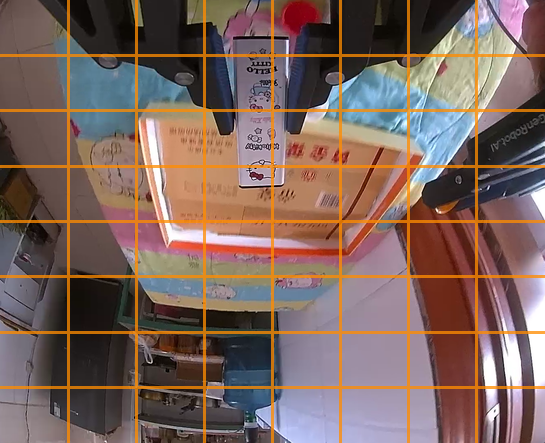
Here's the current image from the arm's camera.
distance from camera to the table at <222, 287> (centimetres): 60.6
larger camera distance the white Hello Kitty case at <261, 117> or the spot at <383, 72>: spot at <383, 72>
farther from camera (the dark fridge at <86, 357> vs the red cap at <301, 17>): dark fridge
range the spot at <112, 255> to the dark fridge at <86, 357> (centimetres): 101.6
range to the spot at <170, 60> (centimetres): 6.1
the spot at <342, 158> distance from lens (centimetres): 28.7
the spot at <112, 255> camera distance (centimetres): 156.6
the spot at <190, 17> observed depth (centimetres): 14.8
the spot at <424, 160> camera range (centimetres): 29.6
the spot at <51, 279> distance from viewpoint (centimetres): 160.9
